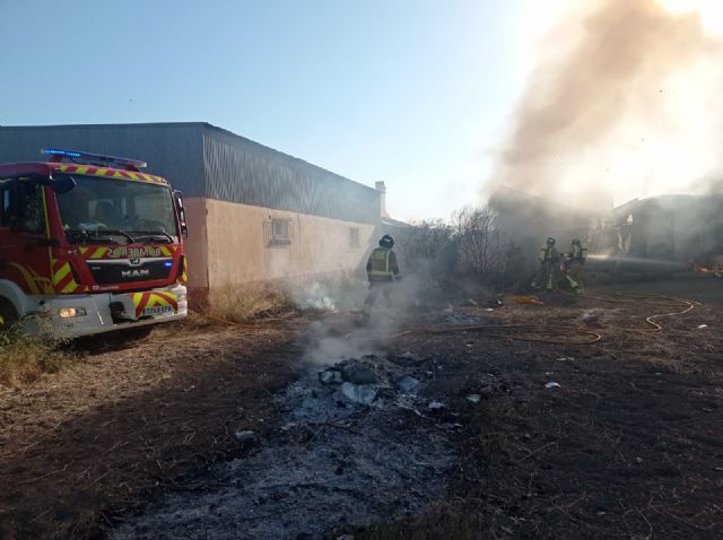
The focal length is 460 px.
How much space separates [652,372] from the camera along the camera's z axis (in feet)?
17.2

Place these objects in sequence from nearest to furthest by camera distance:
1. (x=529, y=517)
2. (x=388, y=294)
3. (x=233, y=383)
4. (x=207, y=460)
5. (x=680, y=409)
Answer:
(x=529, y=517) < (x=207, y=460) < (x=680, y=409) < (x=233, y=383) < (x=388, y=294)

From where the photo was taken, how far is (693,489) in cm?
276

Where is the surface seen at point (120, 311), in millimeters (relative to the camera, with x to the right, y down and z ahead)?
(-3170, 542, 6043)

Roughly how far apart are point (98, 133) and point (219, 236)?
325 cm

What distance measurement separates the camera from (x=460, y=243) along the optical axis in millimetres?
15047

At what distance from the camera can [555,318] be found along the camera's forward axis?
9094 mm

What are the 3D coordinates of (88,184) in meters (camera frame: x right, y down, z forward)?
(-3.55, -1.11, 5.98)

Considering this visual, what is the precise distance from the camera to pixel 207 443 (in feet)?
11.2

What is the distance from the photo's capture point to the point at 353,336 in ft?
23.9

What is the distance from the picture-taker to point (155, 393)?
4578 millimetres

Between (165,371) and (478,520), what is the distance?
414cm

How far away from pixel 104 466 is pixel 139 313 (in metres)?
3.54

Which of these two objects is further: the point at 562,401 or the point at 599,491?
the point at 562,401

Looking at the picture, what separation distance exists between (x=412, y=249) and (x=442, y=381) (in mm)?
12219

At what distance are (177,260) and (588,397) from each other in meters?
5.73

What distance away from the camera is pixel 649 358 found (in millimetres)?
5762

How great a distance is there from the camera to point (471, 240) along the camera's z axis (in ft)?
48.4

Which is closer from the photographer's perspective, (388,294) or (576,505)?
(576,505)

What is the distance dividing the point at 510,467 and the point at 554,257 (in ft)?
35.7

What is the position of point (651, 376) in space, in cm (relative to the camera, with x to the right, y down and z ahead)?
(319, 118, 507)

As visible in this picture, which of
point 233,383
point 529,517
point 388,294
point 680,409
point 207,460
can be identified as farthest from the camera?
point 388,294

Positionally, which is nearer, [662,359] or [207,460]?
[207,460]
